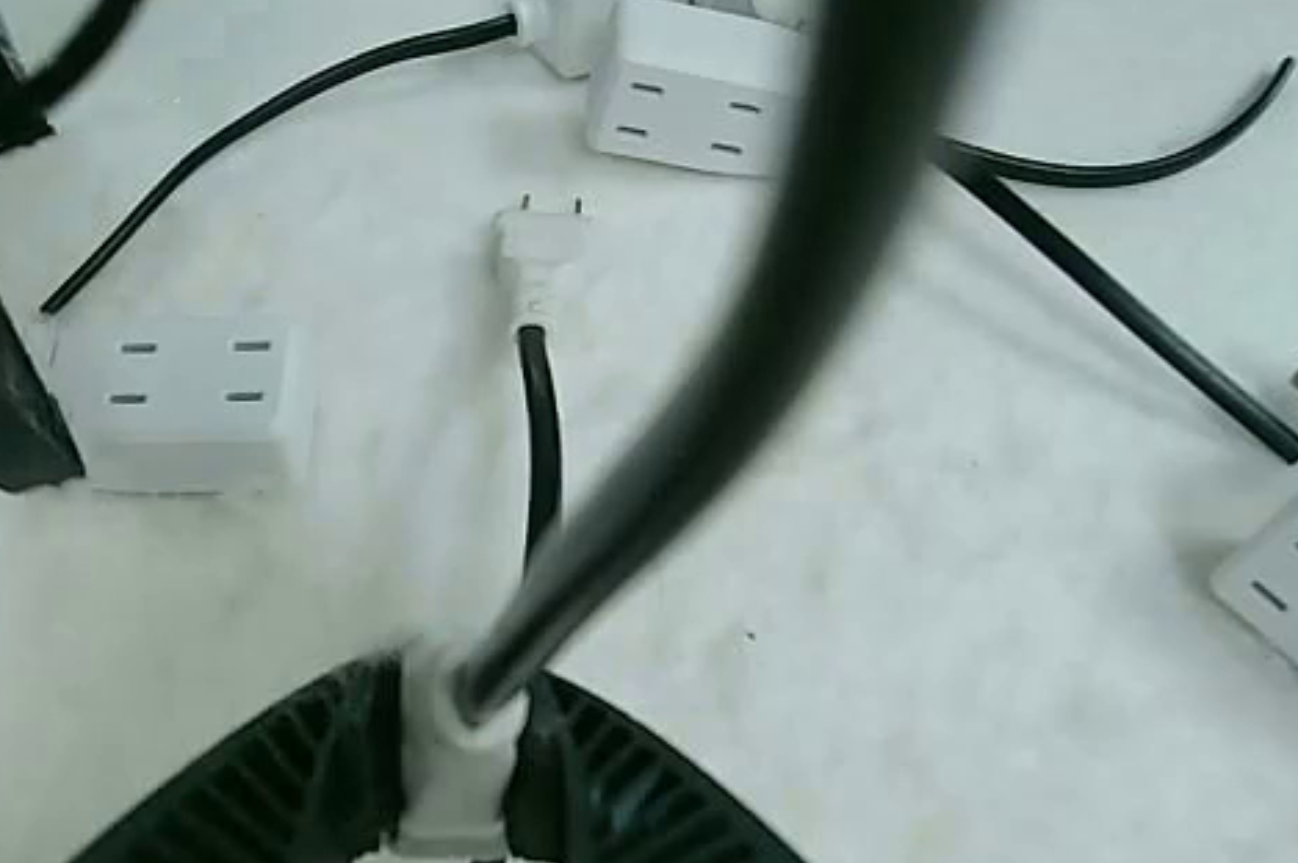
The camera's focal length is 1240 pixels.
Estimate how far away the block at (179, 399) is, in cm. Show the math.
True span: about 3.3 cm
Endpoints: (177, 316), (182, 493)
Span in pixels = sqrt((182 - 177)^2 + (493 - 316)^2) = 177 px
Distance = focal length * true span / span in pixels = 1240 * 3.3 / 177 = 23.1 cm
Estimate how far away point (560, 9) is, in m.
0.283
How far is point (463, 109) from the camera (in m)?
0.287
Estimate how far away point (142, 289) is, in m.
0.259
